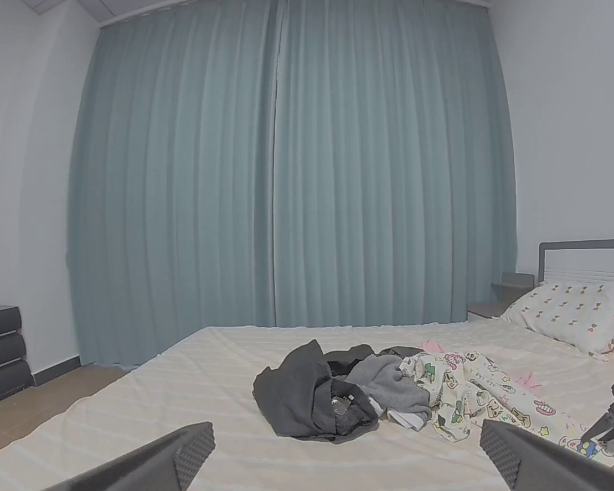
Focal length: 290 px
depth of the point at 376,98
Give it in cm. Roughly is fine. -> Estimated at 181 cm.
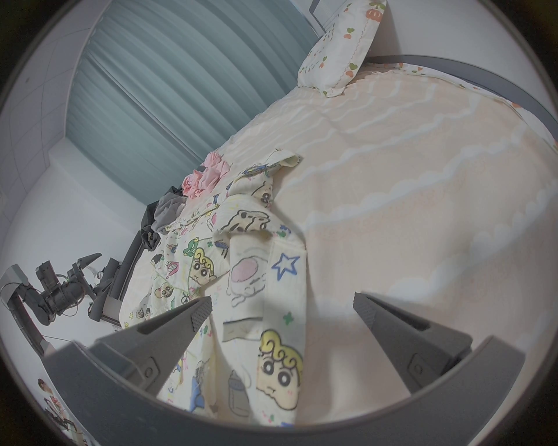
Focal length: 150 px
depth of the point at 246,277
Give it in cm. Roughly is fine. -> Estimated at 13 cm.
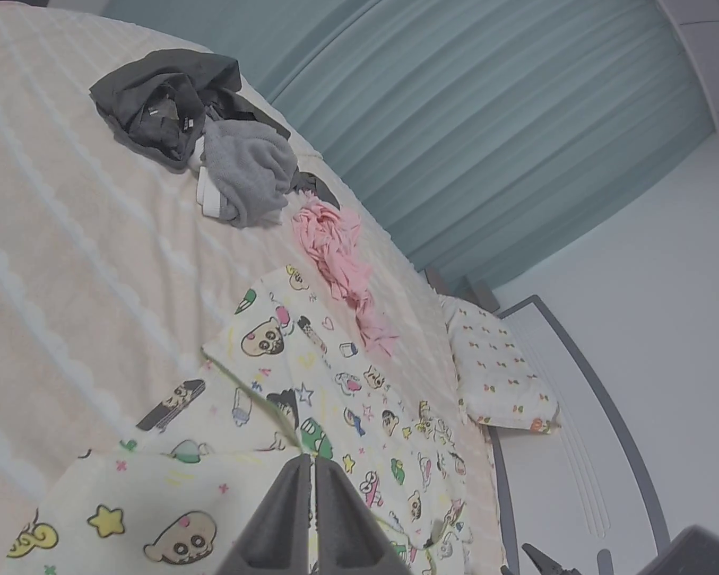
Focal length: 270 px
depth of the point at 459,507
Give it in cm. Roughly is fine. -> Estimated at 38 cm.
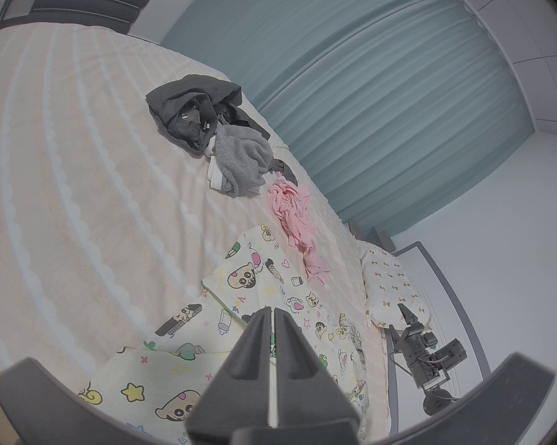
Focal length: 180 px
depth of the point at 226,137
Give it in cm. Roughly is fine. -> Estimated at 38 cm.
